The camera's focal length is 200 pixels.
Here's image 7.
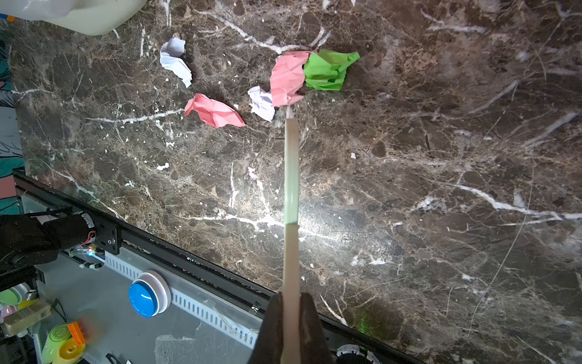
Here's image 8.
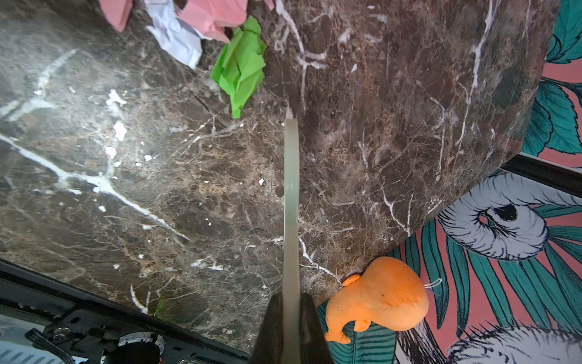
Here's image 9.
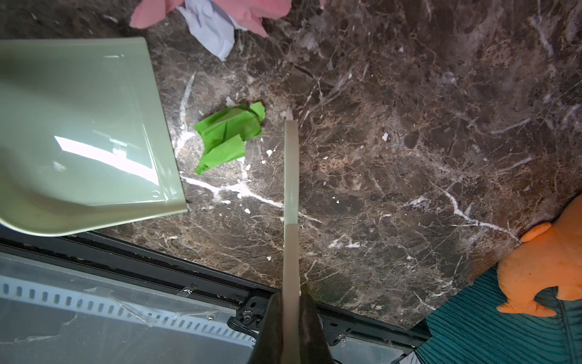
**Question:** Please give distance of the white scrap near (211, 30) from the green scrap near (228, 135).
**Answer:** 6.7 centimeters

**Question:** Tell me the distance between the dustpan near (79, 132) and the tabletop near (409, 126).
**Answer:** 28.9 centimeters

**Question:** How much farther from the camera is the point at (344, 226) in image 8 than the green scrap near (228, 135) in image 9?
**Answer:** 17.2 centimeters

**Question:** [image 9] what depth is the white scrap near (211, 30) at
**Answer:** 13.9 centimeters

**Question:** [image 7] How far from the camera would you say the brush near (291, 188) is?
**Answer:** 9.9 centimeters

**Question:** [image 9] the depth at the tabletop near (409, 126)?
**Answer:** 20.0 centimeters

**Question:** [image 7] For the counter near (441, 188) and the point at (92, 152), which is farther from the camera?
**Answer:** The point at (92, 152)

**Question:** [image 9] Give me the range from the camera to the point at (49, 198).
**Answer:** 18.4 centimeters

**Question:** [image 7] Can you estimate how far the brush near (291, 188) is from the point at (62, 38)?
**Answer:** 58.4 centimeters

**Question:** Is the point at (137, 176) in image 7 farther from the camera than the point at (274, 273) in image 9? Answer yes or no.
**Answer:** Yes

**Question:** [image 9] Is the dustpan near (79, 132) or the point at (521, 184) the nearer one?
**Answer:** The dustpan near (79, 132)

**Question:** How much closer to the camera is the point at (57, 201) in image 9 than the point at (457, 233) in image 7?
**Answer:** 4.7 centimeters

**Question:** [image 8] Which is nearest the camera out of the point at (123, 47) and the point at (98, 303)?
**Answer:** The point at (123, 47)

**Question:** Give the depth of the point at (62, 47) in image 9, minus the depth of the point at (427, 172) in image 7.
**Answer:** -9.2 centimeters

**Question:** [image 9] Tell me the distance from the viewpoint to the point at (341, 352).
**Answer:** 26.9 centimeters

